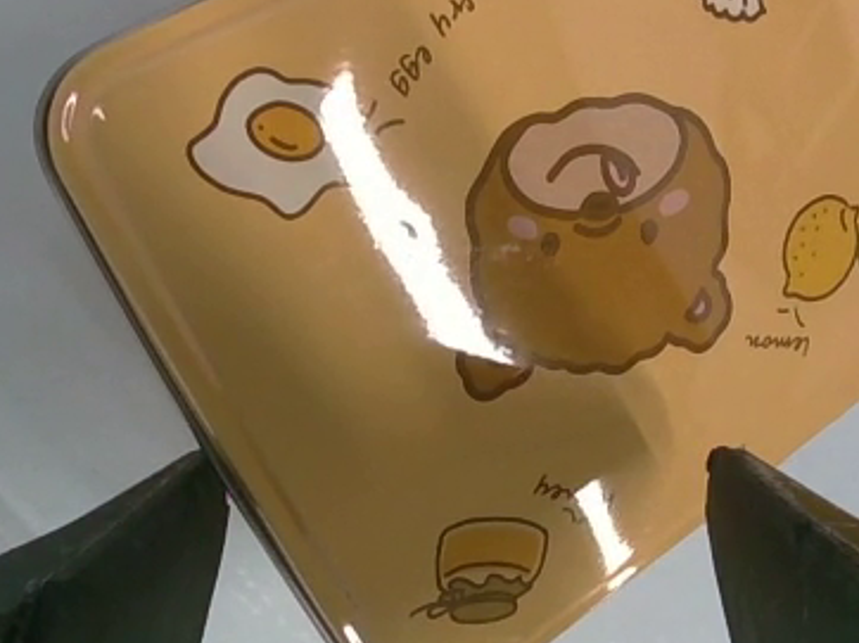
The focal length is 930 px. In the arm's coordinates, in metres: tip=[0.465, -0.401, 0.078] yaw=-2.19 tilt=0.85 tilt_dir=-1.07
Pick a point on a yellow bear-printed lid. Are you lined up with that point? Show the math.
Yellow bear-printed lid: pixel (577, 179)
Where the gripper would land if lowered vertically: (461, 463)
Error right in the picture ≈ 0.018 m
Error up in the picture ≈ 0.045 m
Picture right, in the arm's axes = (cos(yaw), sin(yaw)) = (cos(-2.19), sin(-2.19)) = (-0.580, -0.814)
Picture up, in the arm's axes = (-sin(yaw), cos(yaw)) = (0.814, -0.580)
Move = error right * picture right + error up * picture up = 0.018 * (-0.580, -0.814) + 0.045 * (0.814, -0.580) = (0.026, -0.041) m
New position = tip + move = (0.465, -0.401) + (0.026, -0.041) = (0.491, -0.442) m
Length of the move = sqrt(0.026^2 + (-0.041)^2) = 0.049 m
Lined up (within 0.02 m)? 0.049 >= 0.02, so no
